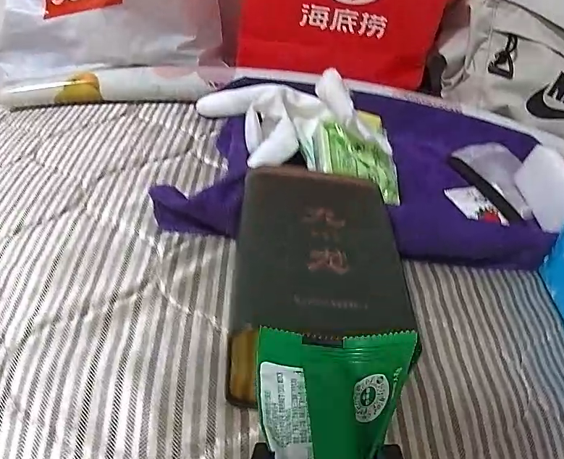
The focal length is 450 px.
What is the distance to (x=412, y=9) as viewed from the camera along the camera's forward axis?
0.46 meters

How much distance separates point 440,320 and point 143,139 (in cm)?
29.3

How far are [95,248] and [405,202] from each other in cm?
23.4

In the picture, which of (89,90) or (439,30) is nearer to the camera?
(89,90)

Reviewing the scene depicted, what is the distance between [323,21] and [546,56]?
0.28 metres

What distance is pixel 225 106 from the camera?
0.34 meters

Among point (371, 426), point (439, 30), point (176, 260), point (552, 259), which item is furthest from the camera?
point (439, 30)

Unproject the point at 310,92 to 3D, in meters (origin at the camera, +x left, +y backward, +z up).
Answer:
(-0.025, -0.424, 0.136)

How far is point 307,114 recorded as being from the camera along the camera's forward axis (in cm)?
32.5

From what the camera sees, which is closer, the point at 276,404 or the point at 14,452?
the point at 276,404

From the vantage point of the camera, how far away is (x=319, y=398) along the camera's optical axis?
0.401 feet

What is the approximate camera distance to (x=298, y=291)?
179mm

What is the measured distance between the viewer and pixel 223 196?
0.27 metres

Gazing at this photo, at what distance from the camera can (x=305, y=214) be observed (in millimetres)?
219

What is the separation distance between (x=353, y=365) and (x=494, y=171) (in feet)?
1.16

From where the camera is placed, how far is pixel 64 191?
1.062 feet

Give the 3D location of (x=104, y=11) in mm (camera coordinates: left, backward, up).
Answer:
(175, -381, 226)

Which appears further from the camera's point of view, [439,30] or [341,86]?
[439,30]

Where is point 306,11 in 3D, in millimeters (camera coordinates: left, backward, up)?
(-21, -465, 252)

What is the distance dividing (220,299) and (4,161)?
0.27 metres

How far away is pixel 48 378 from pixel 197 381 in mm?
81

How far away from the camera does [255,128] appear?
1.038 ft

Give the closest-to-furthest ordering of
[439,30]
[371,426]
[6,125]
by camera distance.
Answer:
1. [371,426]
2. [6,125]
3. [439,30]
